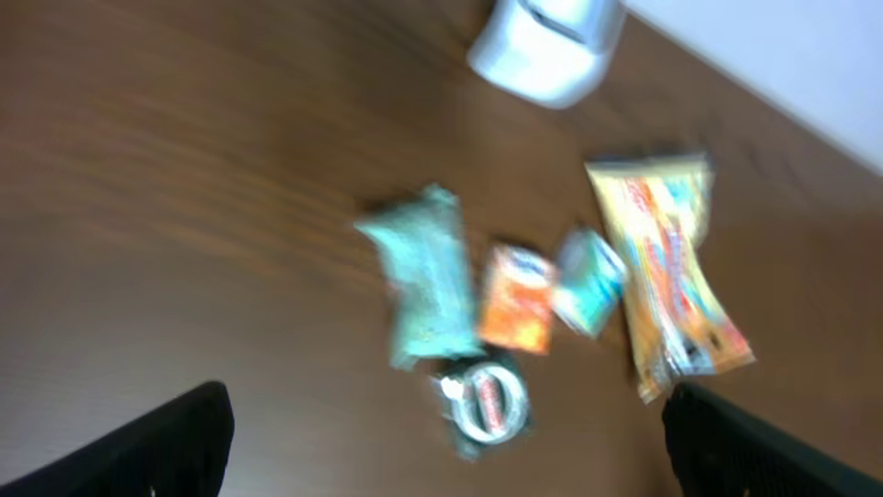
To grasp the pale green packet near column 415, row 232, the jaws have to slide left.
To line the gripper up with the yellow snack bag near column 687, row 343, it needs to move 8.5 inches right.
By my estimate, the pale green packet near column 415, row 232 is 12.3 inches from the camera.
